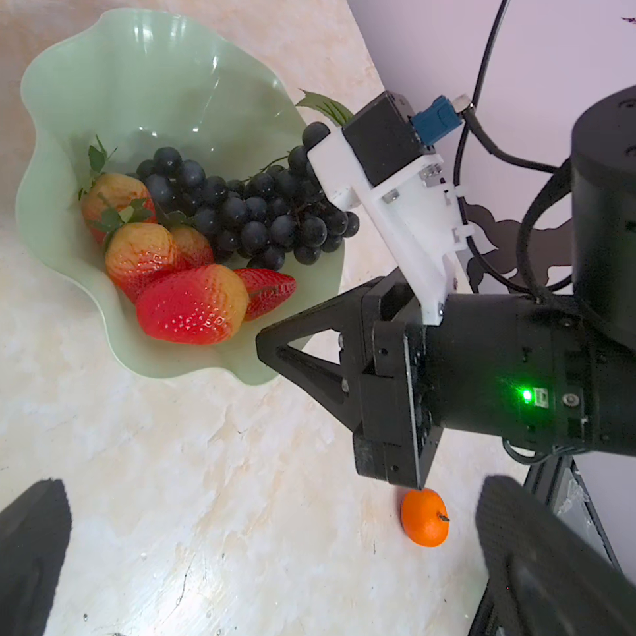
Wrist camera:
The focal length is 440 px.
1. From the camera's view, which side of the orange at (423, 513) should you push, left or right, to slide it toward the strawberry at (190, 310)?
Right
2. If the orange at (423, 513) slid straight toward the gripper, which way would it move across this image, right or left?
Left
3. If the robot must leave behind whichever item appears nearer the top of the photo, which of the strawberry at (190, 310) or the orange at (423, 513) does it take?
The orange
